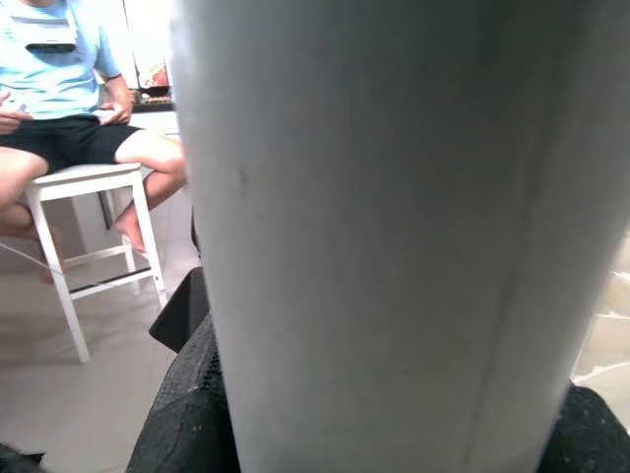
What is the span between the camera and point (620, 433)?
0.205 ft

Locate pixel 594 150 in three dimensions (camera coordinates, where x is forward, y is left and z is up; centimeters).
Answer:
(4.3, -3.1, 0.9)

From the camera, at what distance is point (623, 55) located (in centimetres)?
4.0

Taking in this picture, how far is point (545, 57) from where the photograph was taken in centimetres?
4.0

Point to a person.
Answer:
(59, 107)

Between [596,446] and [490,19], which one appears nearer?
[490,19]

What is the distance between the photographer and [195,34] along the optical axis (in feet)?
0.141

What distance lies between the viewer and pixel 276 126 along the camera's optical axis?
4.4 centimetres

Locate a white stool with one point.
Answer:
[84, 196]

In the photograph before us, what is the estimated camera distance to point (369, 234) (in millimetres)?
46

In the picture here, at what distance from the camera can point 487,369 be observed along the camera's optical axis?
2.09 inches

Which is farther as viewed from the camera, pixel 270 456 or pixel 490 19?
pixel 270 456

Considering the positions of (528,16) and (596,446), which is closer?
(528,16)

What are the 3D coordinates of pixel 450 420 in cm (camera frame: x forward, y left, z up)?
(5.6, -2.0, -2.7)

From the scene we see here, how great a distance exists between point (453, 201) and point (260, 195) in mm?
22

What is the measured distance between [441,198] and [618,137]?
0.020m

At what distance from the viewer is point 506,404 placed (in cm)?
5.6

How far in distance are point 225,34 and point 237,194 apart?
1.8 centimetres
